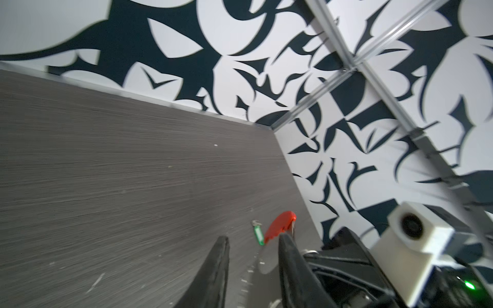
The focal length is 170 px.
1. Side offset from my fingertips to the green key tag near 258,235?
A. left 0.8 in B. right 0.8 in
B
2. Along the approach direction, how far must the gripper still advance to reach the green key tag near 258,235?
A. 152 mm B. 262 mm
B
